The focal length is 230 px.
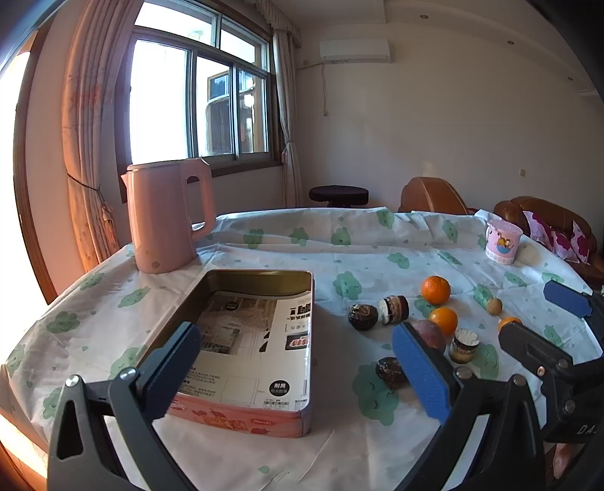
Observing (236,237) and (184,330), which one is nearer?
(184,330)

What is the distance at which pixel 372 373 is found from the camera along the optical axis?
199mm

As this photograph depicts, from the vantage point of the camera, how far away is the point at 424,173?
2121mm

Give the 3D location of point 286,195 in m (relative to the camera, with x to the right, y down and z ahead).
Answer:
(-0.095, -0.689, 2.459)

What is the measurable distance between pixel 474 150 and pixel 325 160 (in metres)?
1.769

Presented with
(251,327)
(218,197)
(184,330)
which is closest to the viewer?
(184,330)

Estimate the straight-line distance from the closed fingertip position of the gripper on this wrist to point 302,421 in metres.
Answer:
0.078

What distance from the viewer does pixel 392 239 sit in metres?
0.478

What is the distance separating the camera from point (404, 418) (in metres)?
0.146

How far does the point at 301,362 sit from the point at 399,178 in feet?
8.312

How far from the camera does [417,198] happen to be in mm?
1492

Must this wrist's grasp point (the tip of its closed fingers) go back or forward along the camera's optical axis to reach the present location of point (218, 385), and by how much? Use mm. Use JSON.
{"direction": "forward", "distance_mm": 59}

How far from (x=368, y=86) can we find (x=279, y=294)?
2.656 m

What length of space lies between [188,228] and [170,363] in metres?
0.408

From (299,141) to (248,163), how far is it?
926 millimetres

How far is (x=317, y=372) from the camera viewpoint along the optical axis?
207 mm

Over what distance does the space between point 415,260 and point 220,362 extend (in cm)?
38.2

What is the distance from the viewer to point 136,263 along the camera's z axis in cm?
40.0

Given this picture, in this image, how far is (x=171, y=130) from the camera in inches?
44.92

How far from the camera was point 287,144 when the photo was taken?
7.246 ft

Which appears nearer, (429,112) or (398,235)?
(398,235)

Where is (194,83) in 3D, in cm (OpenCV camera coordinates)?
(-68.1, -118.6, 112.1)

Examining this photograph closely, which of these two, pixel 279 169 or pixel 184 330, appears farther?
pixel 279 169

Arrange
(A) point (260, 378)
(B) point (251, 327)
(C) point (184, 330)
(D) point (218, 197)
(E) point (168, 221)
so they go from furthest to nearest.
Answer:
1. (D) point (218, 197)
2. (E) point (168, 221)
3. (B) point (251, 327)
4. (A) point (260, 378)
5. (C) point (184, 330)

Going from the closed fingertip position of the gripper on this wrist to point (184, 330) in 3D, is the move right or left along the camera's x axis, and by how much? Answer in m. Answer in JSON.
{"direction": "left", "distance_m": 0.051}

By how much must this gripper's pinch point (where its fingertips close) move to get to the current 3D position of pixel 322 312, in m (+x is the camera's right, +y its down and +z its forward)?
(0.035, 0.036, 0.163)

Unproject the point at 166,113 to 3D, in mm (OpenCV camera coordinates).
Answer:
(-798, -902, 1057)
